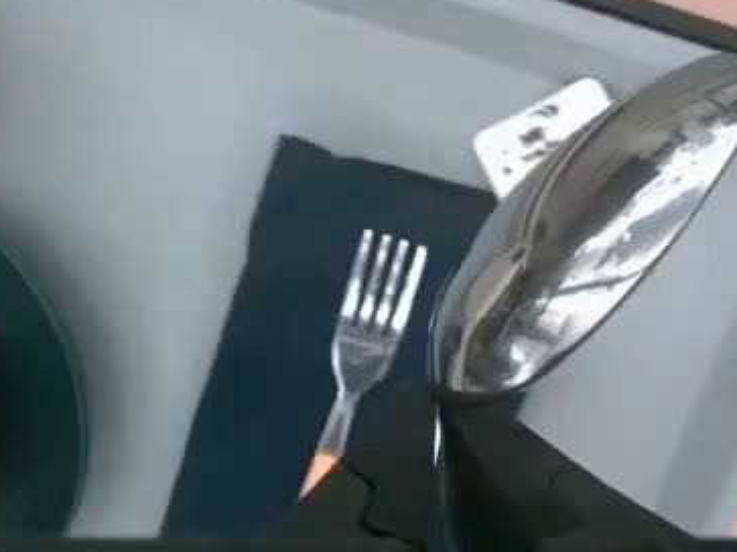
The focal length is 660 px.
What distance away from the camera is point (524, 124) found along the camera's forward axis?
0.808 feet

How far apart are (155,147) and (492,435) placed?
21.9cm

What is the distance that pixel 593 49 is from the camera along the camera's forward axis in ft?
0.74

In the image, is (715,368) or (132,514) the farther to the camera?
(132,514)

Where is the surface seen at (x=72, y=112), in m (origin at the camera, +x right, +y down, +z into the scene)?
(-0.119, -0.066, 0.266)

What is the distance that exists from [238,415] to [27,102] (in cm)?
15.3

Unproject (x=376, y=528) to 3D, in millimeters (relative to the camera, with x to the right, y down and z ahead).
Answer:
(1, 23, 60)

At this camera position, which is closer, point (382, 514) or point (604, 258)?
point (382, 514)

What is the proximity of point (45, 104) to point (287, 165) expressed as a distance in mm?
103

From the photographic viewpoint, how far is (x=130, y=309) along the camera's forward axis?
27.3cm

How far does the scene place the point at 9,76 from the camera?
0.27 metres

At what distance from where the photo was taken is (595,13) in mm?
223

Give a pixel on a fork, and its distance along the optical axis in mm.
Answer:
(368, 317), 263 mm

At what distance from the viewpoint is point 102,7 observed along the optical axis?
259 mm

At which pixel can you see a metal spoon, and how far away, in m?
(608, 226), 0.098 m

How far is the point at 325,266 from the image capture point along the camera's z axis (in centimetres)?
26.0

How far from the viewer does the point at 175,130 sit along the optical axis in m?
0.26

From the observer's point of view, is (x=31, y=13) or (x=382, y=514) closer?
(x=382, y=514)

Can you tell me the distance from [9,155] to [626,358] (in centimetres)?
26.0
